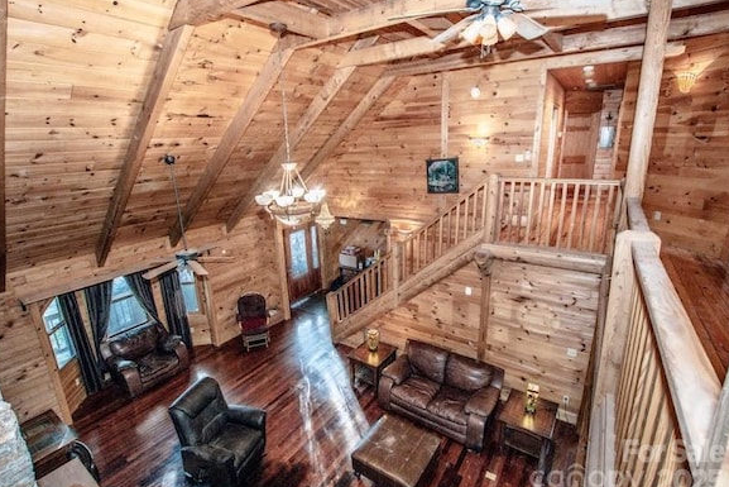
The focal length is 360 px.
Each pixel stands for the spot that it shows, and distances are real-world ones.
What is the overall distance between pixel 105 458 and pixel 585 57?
8783 mm

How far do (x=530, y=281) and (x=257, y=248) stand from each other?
5682 millimetres

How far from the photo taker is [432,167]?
692 centimetres

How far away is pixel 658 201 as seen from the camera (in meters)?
5.26

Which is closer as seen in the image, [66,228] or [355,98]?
[66,228]

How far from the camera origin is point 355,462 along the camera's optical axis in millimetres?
4373

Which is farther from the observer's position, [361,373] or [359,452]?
[361,373]

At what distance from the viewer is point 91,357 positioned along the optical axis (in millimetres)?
6273

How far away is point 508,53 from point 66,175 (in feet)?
19.7

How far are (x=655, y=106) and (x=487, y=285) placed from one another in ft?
10.1

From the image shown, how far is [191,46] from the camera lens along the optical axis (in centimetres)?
345

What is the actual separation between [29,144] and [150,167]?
131 cm

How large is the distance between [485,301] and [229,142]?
4521 millimetres

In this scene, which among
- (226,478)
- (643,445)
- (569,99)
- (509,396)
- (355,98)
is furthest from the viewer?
(569,99)

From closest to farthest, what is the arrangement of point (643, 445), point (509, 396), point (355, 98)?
point (643, 445) < point (509, 396) < point (355, 98)

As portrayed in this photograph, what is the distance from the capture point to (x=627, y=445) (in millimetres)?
1493

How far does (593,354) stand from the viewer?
4.67 m

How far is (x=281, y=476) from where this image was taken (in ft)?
15.2

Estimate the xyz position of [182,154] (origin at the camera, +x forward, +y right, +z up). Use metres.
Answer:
(4.77, -2.45, 1.19)

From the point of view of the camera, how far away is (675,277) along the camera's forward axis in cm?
392

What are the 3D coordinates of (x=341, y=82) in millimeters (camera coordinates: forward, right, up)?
(5268, -344, 2329)

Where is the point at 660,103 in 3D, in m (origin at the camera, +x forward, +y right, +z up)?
(5.16, 4.03, 1.92)

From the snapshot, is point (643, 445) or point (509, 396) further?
point (509, 396)
